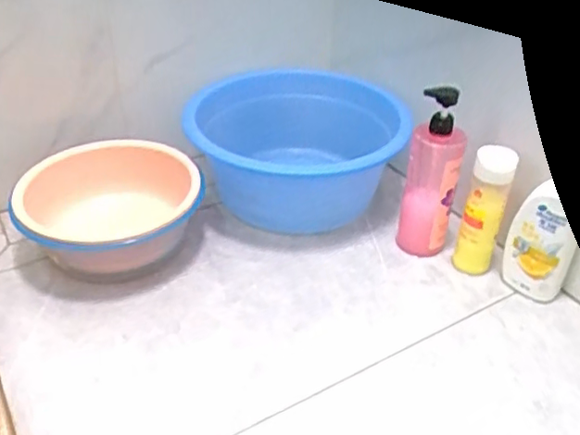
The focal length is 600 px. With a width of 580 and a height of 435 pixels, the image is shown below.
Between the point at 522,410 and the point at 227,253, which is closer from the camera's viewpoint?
the point at 522,410

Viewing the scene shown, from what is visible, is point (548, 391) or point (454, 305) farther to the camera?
point (454, 305)

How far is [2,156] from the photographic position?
3.242ft

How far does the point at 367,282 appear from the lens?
3.045 feet

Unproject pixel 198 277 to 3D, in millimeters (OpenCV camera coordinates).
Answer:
(-142, 93, 937)

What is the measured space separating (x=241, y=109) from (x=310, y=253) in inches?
12.21

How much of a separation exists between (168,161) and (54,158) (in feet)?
0.605

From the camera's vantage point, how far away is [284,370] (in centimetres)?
80.4

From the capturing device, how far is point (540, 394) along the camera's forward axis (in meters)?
0.772

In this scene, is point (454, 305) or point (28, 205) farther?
point (28, 205)

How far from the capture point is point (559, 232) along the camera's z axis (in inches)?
32.74

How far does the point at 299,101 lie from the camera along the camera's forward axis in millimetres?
1151

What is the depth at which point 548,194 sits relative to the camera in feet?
2.688

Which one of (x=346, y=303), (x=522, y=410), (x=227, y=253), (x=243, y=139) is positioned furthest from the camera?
(x=243, y=139)

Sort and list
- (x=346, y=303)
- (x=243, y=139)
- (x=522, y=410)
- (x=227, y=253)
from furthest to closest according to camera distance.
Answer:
(x=243, y=139) → (x=227, y=253) → (x=346, y=303) → (x=522, y=410)

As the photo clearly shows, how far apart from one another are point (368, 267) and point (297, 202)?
153 mm

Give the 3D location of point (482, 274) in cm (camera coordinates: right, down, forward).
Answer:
(30.4, 9.0, 95.1)

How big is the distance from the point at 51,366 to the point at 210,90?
511mm

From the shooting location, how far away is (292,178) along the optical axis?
35.45 inches

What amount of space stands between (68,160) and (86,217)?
4.18 inches

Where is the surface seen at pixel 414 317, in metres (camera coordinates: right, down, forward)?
(0.180, 0.145, 0.867)

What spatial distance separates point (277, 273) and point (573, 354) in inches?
17.06

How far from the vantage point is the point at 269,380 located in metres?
0.796
